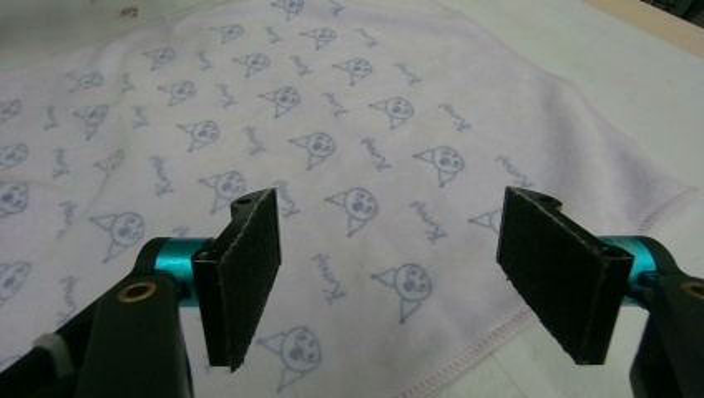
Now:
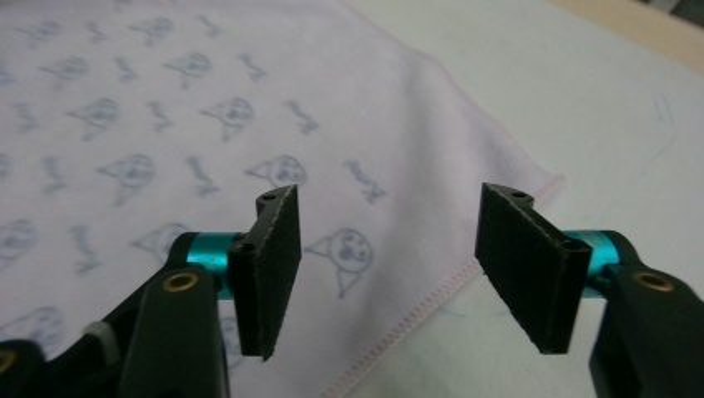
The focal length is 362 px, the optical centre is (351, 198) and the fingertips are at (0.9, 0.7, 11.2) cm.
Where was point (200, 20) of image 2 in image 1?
[359, 32]
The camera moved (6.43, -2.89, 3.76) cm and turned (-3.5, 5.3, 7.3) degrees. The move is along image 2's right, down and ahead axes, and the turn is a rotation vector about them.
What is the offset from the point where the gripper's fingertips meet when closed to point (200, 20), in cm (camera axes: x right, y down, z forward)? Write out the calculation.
In image 1: (359, 32)
Lens distortion: small
Without the rotation = (359, 32) rotated by (3.5, -5.3, -7.3) degrees = (302, 6)
Shift in x = 302 − 200 = 102 px
Pixels from centre = 302 − 351 = -49 px
Depth = (focal length × move right − pixels from centre × move ahead) / shift = (362 × 6.43 − (-49) × 3.76) / 102 = (2327.66 − (-184.24)) / 102 = 2511.9 / 102 = 24.6 cm
Right of the camera ≈ -10.4 cm
Down from the camera ≈ -12.2 cm
Offset = (right, down, depth) − fingertips = (-10.4, -12.2, 24.6) − (0.9, 0.7, 11.2) = (-11.3, -12.9, 13.4) cm
Between the fingers? no
